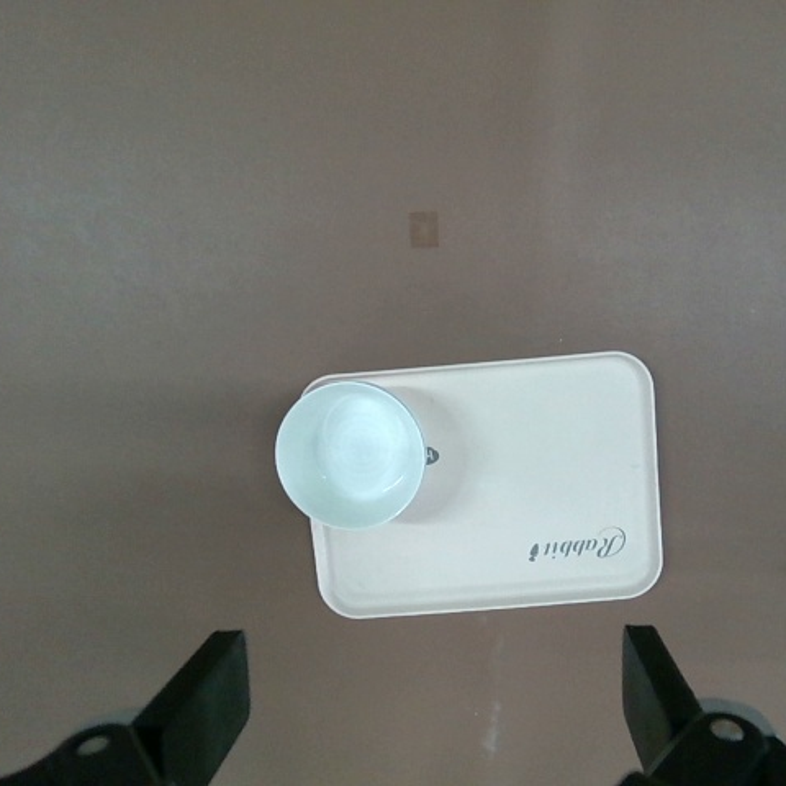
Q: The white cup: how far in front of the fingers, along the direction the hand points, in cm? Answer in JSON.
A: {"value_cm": 38.0}
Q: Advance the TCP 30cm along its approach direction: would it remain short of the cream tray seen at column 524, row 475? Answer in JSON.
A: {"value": true}
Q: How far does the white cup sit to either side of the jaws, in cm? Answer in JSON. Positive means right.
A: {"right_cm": -10.6}
